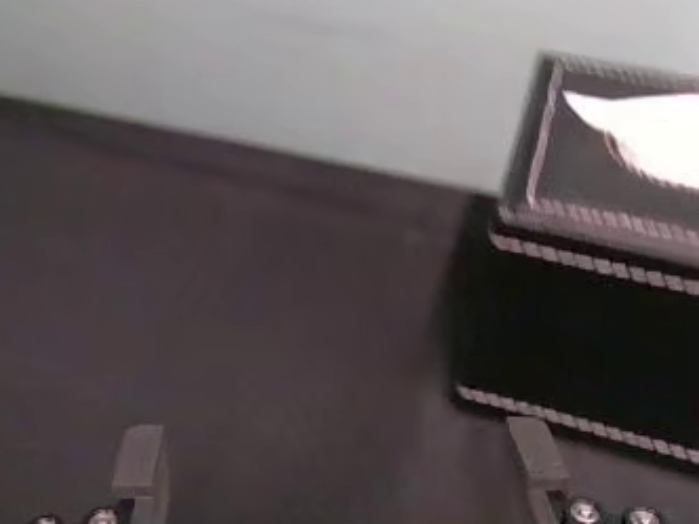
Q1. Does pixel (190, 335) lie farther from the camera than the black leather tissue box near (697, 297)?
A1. Yep

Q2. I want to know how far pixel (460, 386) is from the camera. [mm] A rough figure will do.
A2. 323 millimetres

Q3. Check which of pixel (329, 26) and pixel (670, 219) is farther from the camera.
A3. Pixel (329, 26)

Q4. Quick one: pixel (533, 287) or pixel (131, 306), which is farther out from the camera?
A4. Pixel (131, 306)

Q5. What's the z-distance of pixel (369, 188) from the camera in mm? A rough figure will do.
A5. 438 millimetres

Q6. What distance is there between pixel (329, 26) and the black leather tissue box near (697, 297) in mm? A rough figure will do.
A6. 489 millimetres

